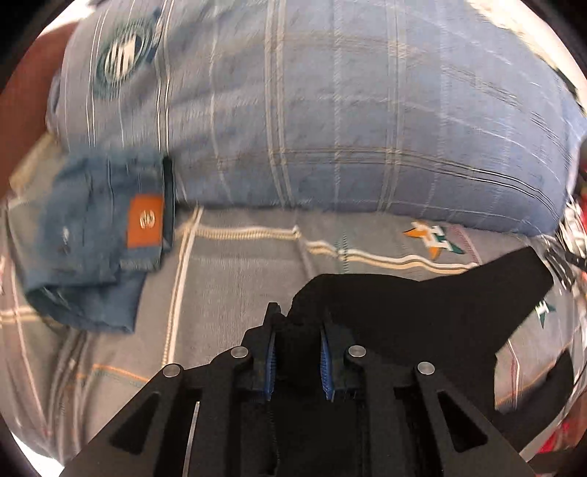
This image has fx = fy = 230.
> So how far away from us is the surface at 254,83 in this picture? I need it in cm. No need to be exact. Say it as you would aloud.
Eighteen centimetres
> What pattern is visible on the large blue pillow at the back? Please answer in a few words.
A plaid pattern with pale lines.
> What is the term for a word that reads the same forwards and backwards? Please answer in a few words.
A palindrome.
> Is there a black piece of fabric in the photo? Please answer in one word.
Yes
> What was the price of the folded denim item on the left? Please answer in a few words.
The photo cannot show its price.
